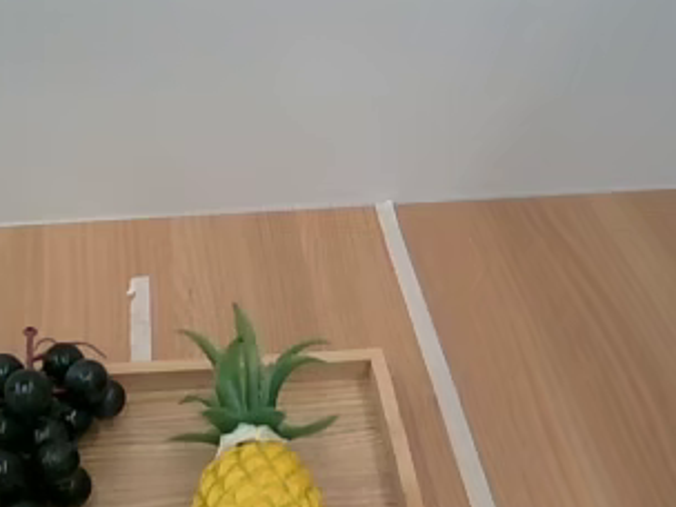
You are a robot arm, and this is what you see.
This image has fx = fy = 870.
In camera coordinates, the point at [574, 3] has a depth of 0.523 m.
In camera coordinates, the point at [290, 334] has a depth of 0.495 m.
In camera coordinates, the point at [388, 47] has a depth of 0.520 m.
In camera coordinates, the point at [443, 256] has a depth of 0.556 m.
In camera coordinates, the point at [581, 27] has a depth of 0.534 m.
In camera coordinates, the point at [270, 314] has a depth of 0.506 m.
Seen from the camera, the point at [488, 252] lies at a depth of 0.563 m.
